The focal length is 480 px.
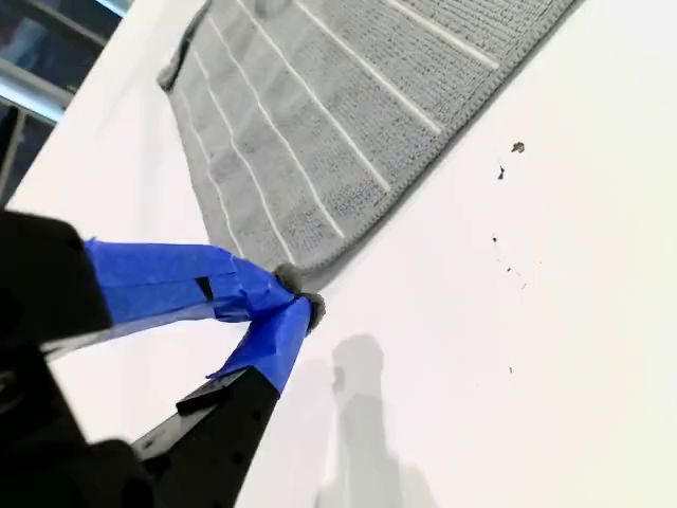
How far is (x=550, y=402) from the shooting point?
108 millimetres

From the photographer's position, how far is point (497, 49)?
5.95 inches

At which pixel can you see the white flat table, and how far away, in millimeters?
(550,318), 114 millimeters

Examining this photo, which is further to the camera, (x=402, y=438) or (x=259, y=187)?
(x=259, y=187)

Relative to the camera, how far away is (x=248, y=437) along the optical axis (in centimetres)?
9.0

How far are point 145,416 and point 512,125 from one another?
0.199 metres

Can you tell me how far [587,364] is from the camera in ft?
0.345

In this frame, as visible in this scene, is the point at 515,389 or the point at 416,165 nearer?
the point at 515,389

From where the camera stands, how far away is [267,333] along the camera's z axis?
0.376 feet

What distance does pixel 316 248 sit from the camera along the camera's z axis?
0.581 feet

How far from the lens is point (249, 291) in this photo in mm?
110

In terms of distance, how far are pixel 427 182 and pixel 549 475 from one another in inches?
3.48

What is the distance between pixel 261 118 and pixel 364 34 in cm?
6.8

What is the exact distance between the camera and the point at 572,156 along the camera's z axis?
0.124 metres

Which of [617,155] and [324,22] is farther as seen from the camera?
[324,22]

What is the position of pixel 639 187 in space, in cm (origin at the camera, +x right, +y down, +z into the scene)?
(6.8, -1.5, 11.0)

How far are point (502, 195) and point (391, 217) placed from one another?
0.126ft

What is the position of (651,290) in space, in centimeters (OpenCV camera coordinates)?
(6.5, 0.8, 10.2)
